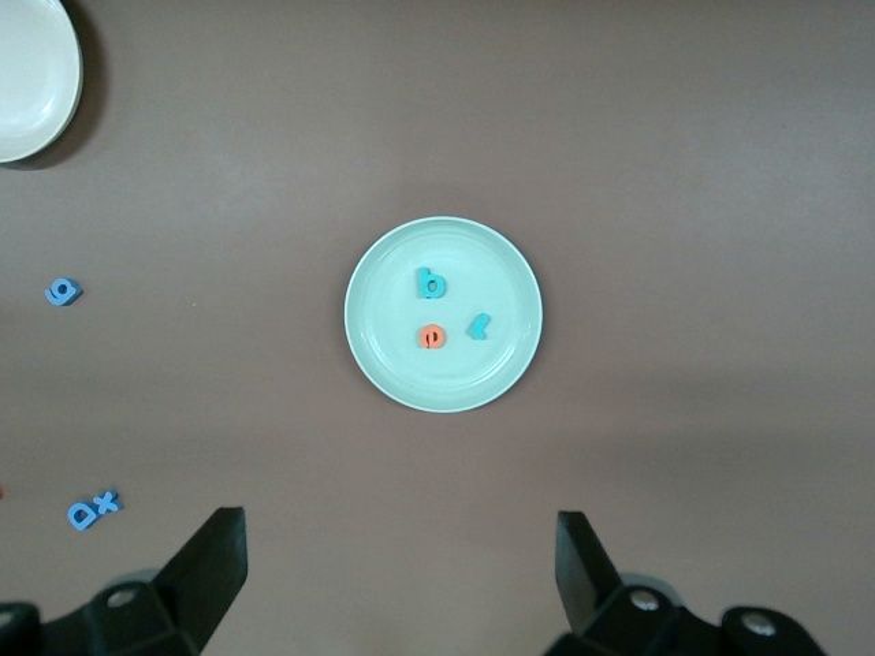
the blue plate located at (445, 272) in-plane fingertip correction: Right: 0.02 m, up: 0.07 m.
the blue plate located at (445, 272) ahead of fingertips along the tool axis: 0.39 m.
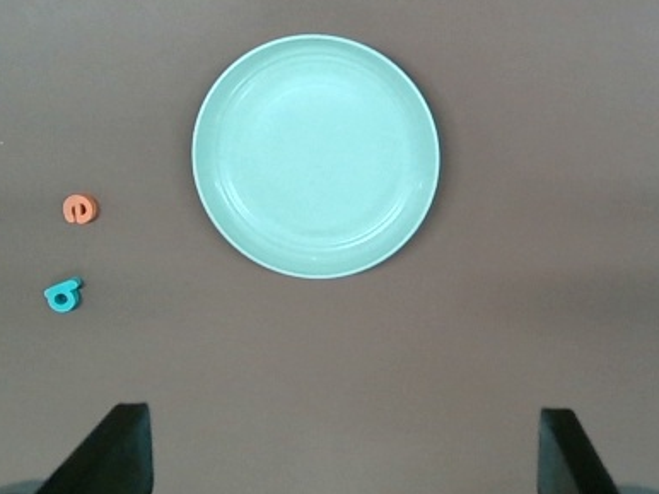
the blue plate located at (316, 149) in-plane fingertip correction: Left: 0.05 m, up: 0.04 m.
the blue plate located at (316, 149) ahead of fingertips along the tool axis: 0.39 m.
